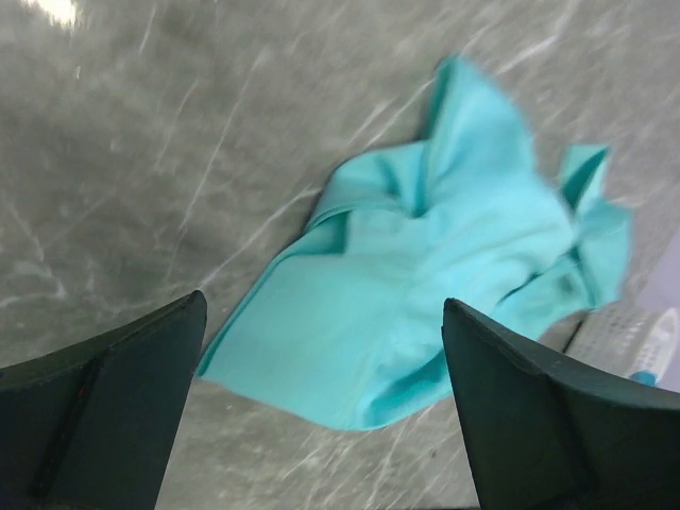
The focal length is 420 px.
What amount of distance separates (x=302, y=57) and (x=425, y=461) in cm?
42.7

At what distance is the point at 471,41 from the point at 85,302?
0.927ft

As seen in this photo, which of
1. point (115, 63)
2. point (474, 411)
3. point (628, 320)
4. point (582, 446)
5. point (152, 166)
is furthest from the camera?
point (628, 320)

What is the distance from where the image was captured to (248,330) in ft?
0.81

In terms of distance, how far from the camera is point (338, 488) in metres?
0.37

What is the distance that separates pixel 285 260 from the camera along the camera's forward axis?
0.810 ft

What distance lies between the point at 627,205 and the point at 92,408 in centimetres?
67.2

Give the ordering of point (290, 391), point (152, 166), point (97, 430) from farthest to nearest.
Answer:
point (290, 391) → point (152, 166) → point (97, 430)

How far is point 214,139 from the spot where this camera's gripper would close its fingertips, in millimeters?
106

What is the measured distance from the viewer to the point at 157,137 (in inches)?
7.29

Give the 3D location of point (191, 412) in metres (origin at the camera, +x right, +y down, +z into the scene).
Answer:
(-0.088, 0.093, 0.248)

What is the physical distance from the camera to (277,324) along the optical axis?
0.26 meters

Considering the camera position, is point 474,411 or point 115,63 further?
point 115,63

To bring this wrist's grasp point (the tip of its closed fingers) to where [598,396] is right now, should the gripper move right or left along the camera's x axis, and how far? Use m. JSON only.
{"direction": "right", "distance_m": 0.046}

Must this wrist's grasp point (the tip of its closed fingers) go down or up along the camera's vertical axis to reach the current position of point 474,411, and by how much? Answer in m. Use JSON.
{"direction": "down", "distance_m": 0.025}

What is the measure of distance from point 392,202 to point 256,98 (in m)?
0.10

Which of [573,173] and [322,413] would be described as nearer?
[322,413]

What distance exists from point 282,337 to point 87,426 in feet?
0.61

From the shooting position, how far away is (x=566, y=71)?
366mm

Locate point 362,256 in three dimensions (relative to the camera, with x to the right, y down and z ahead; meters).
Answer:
(0.015, -0.001, 0.257)

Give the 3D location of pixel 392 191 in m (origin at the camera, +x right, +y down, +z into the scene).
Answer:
(0.034, -0.041, 0.258)

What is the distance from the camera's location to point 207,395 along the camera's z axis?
25.0 cm

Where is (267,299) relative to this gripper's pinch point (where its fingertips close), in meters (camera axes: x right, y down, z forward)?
(-0.037, 0.007, 0.101)

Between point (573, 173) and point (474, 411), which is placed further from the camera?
point (573, 173)

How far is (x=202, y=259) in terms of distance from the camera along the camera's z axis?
218 millimetres

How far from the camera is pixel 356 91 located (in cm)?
24.0

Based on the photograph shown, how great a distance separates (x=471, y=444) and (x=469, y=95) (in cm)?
22.0
